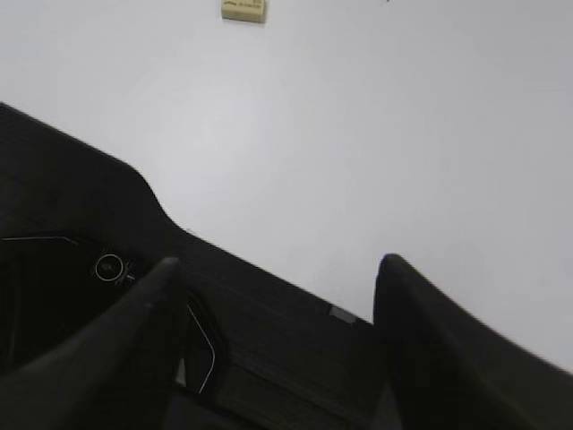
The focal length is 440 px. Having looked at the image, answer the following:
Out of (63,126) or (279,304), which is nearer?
(63,126)

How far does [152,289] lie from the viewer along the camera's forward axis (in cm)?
9.7

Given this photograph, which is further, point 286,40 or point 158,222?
point 158,222

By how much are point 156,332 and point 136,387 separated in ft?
0.04

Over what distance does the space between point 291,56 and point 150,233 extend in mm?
761

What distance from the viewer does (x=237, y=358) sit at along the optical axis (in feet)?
3.20

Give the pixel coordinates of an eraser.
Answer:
(243, 10)

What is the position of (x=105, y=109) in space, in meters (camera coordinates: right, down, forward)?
(-0.130, -0.063, 0.314)

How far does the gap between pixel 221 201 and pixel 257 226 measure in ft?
0.10

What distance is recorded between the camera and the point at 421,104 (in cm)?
33.2

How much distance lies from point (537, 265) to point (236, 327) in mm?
772

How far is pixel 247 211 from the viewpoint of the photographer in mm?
306

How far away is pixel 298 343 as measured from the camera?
99.1cm

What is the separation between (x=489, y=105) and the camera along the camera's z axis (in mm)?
336

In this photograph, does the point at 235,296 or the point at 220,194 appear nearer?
the point at 220,194

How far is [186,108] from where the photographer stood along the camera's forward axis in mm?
318

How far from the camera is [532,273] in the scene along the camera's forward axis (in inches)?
12.27

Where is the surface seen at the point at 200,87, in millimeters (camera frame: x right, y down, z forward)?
(-65, -81, 322)
